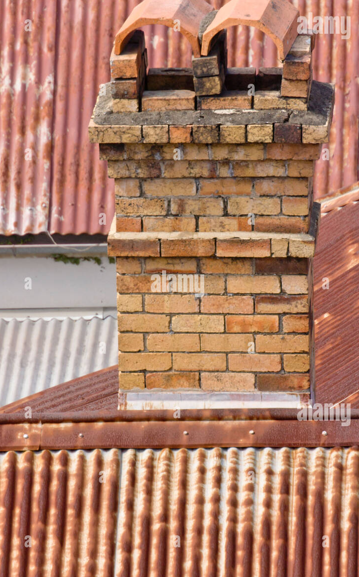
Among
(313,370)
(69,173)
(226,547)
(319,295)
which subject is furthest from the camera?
(69,173)

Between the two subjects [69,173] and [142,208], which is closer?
[142,208]

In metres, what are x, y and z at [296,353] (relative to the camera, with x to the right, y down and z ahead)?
(0.57, 0.32, 8.56)

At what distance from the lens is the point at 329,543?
7.51 meters

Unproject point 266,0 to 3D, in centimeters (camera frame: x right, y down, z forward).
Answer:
(41, -138, 839)

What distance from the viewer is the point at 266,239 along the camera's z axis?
823 cm

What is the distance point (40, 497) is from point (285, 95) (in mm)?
2169

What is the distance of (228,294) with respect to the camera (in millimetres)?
8508

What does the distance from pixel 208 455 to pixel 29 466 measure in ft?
2.71

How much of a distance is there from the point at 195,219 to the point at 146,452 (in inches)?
44.8

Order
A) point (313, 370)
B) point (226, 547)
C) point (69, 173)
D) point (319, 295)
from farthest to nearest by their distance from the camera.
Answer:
point (69, 173) > point (319, 295) > point (313, 370) > point (226, 547)

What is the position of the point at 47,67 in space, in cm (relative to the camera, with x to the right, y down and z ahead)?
(-138, -230, 1829)

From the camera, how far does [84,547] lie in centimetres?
762

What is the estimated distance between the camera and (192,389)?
871 centimetres

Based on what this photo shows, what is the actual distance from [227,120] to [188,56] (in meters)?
10.6

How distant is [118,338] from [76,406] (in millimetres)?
2607

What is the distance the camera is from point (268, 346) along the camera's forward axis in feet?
28.1

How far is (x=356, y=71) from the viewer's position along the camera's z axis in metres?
18.4

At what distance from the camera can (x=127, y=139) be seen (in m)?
8.08

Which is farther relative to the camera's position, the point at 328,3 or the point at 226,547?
the point at 328,3

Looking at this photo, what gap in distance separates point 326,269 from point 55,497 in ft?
18.5

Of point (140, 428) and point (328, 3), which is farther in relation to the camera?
point (328, 3)

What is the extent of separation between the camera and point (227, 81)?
28.9 ft
